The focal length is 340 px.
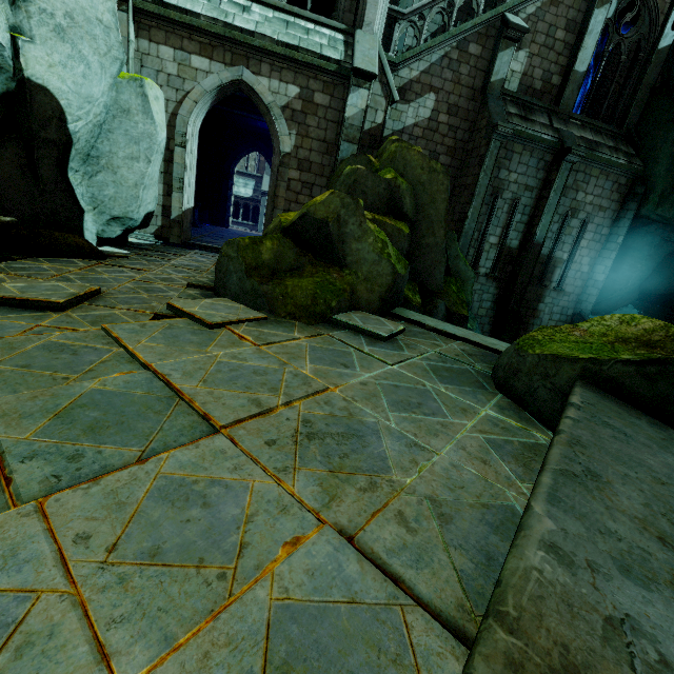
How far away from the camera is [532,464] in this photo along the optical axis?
9.66 ft

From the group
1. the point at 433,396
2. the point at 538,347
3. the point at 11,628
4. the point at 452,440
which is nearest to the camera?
the point at 11,628

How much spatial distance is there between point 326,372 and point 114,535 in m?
2.53

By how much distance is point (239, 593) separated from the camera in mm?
1493

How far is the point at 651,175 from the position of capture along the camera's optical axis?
1338 centimetres

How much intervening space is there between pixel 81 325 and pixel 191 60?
9.87m

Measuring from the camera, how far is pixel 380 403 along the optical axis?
3.44m

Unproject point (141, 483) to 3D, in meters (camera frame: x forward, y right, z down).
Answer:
(1.93, -1.12, 0.84)

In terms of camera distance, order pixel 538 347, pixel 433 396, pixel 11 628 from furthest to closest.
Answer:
pixel 538 347
pixel 433 396
pixel 11 628

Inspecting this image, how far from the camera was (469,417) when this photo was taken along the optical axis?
3.56 m

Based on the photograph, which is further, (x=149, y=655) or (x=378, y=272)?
(x=378, y=272)

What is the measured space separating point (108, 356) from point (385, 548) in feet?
10.1

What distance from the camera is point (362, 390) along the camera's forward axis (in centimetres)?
366

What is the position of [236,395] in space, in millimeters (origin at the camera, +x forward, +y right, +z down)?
(2967, -885, 515)

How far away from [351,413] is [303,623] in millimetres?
1806

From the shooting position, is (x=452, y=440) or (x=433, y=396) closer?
(x=452, y=440)

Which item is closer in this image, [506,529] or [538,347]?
[506,529]

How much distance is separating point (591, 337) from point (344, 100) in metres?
10.4

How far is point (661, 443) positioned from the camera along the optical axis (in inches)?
92.2

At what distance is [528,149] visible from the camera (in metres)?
12.7

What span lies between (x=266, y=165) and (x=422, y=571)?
37361mm

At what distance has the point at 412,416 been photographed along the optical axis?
10.9 feet

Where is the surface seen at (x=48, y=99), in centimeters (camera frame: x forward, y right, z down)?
(635, -543, -447)
